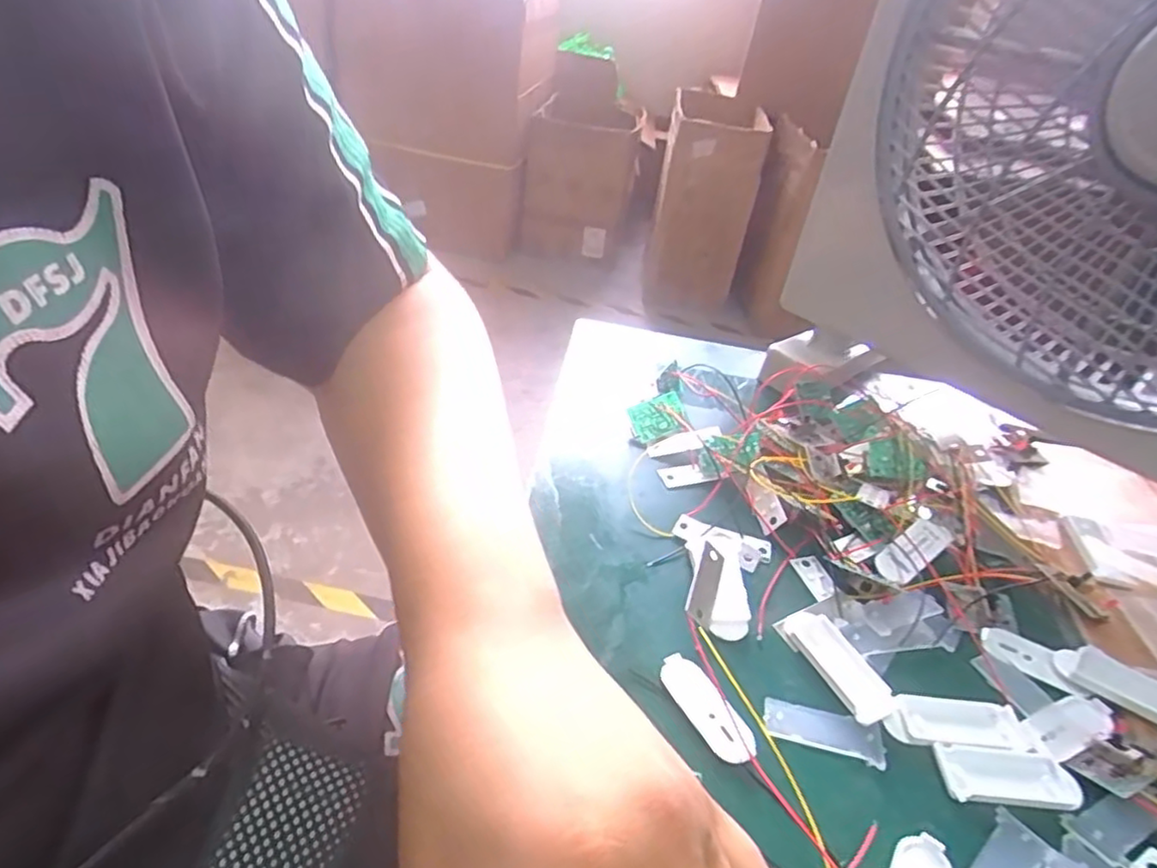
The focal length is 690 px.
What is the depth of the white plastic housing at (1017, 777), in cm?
27.8
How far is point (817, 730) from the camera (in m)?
0.284
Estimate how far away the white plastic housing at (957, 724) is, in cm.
29.3
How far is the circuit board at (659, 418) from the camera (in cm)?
43.7
